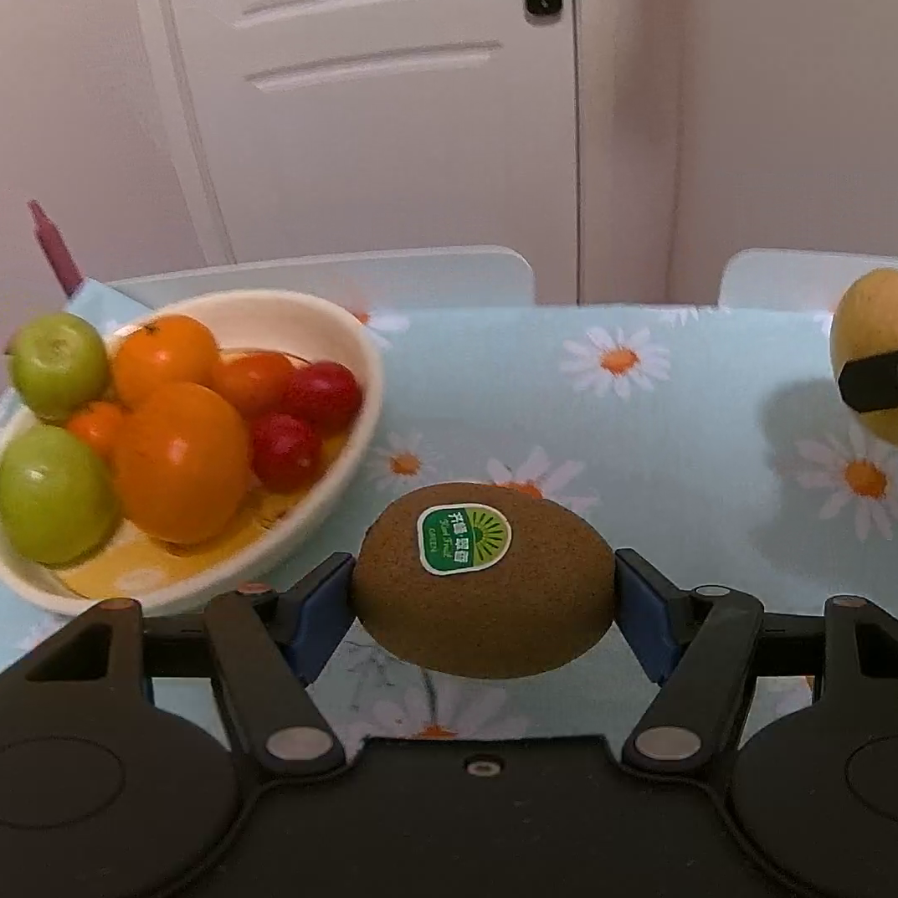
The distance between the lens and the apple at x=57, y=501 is 19.8 cm.
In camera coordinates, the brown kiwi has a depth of 12.4 cm.
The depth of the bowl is 31.4 cm.
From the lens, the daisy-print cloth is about 26.2 cm away.
